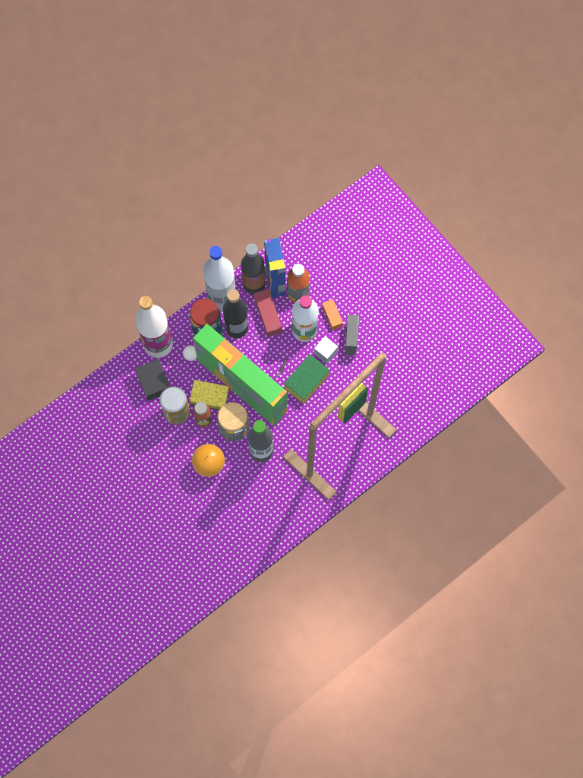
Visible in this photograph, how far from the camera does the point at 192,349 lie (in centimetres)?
319.7

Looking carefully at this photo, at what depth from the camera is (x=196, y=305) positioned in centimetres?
311.7

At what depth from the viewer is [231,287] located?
315.2 centimetres

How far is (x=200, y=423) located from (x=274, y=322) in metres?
0.328

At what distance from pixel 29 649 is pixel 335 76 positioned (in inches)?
87.49

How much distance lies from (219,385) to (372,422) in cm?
40.2

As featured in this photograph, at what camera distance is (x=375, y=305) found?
10.749 feet

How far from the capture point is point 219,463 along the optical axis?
10.119 ft

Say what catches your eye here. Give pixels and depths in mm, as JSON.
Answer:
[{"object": "block", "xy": [332, 314], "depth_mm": 3238}]

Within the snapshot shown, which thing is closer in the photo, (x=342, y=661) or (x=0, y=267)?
(x=342, y=661)

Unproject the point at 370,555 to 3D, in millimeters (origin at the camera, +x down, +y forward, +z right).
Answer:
(500, 3737, 236)

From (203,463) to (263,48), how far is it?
5.894ft

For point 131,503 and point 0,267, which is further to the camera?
point 0,267

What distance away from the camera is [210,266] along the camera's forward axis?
3058 millimetres

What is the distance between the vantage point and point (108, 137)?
13.626 feet

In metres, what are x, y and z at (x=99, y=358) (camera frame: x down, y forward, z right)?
(-0.094, 3.920, -0.606)

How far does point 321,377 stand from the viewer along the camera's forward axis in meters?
3.174

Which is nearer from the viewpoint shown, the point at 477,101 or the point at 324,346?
the point at 324,346
